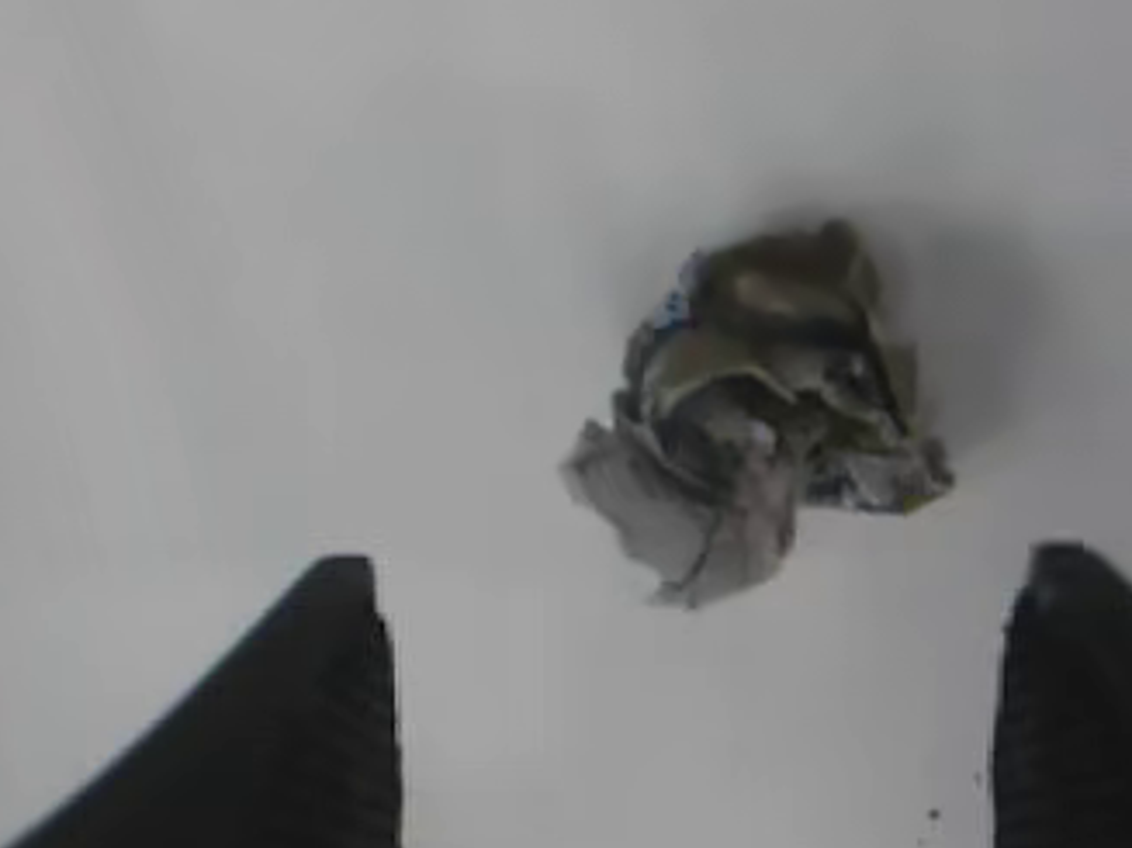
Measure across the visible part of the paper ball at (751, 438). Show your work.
Actual size ~ 2.8 cm
Edges: (678, 282), (796, 532)
Size in pixels = sqrt((796 - 678)**2 + (532 - 282)**2) = 276 px
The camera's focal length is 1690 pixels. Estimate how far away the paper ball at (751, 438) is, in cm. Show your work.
Distance = focal length * actual size / size in pixels = 1690 * 2.8 / 276 = 17.1 cm
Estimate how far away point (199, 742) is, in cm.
9.0
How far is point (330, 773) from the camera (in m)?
0.10
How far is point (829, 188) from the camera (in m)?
0.18
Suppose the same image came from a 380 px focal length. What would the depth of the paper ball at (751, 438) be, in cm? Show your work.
Distance = focal length * actual size / size in pixels = 380 * 2.8 / 276 = 3.9 cm
